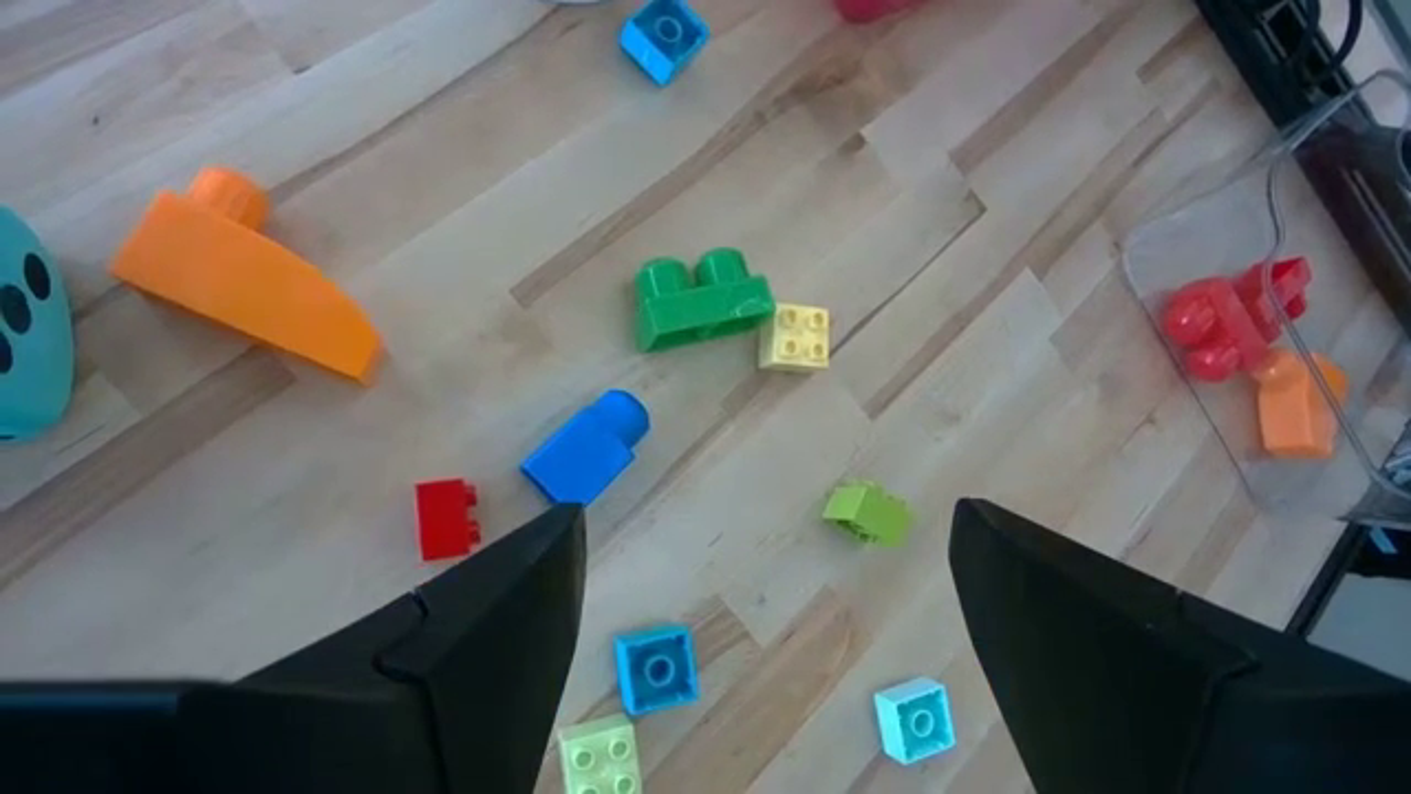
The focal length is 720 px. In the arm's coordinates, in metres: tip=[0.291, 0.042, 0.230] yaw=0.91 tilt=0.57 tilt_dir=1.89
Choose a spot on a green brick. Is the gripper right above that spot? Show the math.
Green brick: pixel (704, 298)
Going straight down, the gripper lands at: (561, 503)
Gap right in the image ≈ 0.062 m
Gap up in the image ≈ 0.096 m
Image right, in the arm's axes = (cos(yaw), sin(yaw)) = (cos(0.91), sin(0.91)) = (0.614, 0.790)
Image up, in the arm's axes = (-sin(yaw), cos(yaw)) = (-0.790, 0.614)
Move = gap right · image right + gap up · image up = 0.062 · (0.614, 0.790) + 0.096 · (-0.790, 0.614) = (-0.038, 0.108) m
New position = tip + move = (0.291, 0.042) + (-0.038, 0.108) = (0.253, 0.150) m
Length of the move = √((-0.038)² + 0.108²) = 0.114 m
Lined up (within 0.02 m)? 0.114 ≥ 0.02, so no
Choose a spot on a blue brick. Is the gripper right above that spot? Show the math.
Blue brick: pixel (587, 448)
Going straight down, the gripper lands at: (561, 503)
Gap right in the image ≈ 0.007 m
Gap up in the image ≈ 0.024 m
Image right, in the arm's axes = (cos(yaw), sin(yaw)) = (cos(0.91), sin(0.91)) = (0.614, 0.790)
Image up, in the arm's axes = (-sin(yaw), cos(yaw)) = (-0.790, 0.614)
Move = gap right · image right + gap up · image up = 0.007 · (0.614, 0.790) + 0.024 · (-0.790, 0.614) = (-0.015, 0.020) m
New position = tip + move = (0.291, 0.042) + (-0.015, 0.020) = (0.276, 0.062) m
Length of the move = √((-0.015)² + 0.020²) = 0.025 m
Lined up (within 0.02 m)? 0.025 ≥ 0.02, so no
